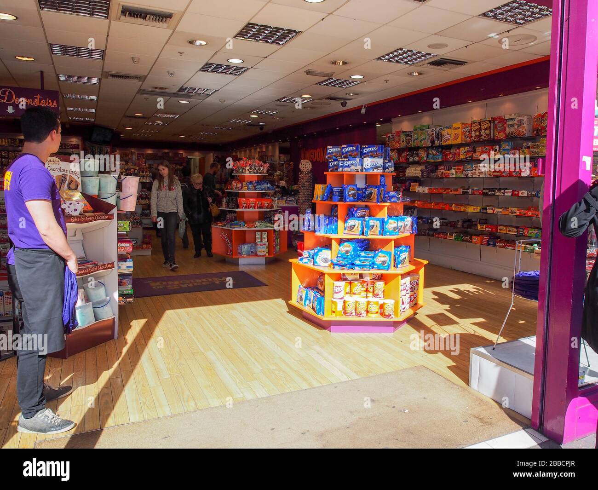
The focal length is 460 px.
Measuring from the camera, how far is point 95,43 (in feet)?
20.1

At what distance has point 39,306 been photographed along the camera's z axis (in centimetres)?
268

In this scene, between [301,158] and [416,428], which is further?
[301,158]

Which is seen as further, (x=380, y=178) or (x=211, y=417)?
(x=380, y=178)

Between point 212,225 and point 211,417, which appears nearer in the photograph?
point 211,417

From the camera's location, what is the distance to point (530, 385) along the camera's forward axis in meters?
2.94

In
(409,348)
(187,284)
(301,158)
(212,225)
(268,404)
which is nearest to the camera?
(268,404)

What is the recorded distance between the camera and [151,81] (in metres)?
8.54

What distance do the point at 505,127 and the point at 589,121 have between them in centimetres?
484

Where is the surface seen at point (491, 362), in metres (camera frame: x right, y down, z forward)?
(1.36, 0.83, 3.25)

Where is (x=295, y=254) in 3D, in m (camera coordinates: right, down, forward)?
(-0.08, 0.20, 9.82)

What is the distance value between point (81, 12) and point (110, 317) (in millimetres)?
3300

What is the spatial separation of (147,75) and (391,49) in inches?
169

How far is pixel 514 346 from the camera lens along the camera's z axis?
3.49 meters

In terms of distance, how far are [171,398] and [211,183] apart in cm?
690

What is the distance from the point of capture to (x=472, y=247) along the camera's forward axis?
7988mm

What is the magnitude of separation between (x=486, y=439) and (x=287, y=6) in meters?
4.34

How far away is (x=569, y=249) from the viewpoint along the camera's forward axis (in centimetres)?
257

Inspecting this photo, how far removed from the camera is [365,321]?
475cm

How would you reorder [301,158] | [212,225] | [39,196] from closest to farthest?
[39,196] → [212,225] → [301,158]

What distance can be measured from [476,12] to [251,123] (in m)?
9.90

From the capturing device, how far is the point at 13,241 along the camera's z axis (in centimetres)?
271

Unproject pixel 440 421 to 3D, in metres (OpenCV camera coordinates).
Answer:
(0.89, 1.11, 2.91)
